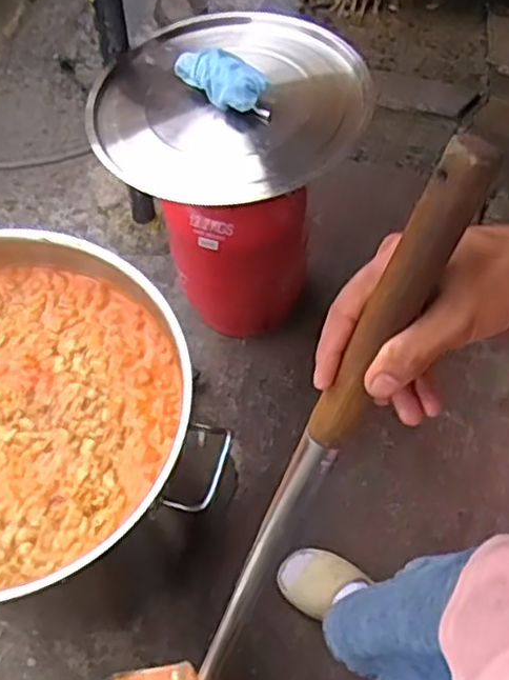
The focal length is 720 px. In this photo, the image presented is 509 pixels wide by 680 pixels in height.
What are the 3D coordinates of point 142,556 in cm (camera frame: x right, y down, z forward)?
(-21.5, 41.7, 138.0)

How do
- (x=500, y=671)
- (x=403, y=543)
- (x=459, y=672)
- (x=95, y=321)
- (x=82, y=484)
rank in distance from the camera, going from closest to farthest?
(x=500, y=671)
(x=459, y=672)
(x=82, y=484)
(x=95, y=321)
(x=403, y=543)

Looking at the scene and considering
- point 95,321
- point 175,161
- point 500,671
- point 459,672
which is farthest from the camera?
point 175,161

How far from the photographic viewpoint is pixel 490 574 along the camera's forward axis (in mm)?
569

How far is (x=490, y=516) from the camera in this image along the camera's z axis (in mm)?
1435

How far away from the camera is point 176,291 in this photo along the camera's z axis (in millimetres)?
1731

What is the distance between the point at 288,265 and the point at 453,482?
0.556 meters

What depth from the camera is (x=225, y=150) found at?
1260mm

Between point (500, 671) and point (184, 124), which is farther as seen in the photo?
point (184, 124)

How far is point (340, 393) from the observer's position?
1.459ft

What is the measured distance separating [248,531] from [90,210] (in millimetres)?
945

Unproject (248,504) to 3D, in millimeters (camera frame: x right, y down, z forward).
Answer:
(-12, 339, 1470)

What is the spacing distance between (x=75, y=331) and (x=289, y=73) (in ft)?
2.080

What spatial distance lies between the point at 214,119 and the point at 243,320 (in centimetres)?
42.0

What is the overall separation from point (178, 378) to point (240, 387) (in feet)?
1.894

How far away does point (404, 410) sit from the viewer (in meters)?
0.445

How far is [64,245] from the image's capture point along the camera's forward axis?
1.022 metres

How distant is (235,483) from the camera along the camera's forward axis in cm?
148.3

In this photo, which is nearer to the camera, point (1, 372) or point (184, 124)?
point (1, 372)

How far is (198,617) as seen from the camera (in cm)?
138.2

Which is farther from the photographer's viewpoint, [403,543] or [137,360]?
[403,543]

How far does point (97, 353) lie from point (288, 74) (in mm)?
646

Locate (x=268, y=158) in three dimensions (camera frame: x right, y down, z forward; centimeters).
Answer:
(2.5, -31.7, 125.9)
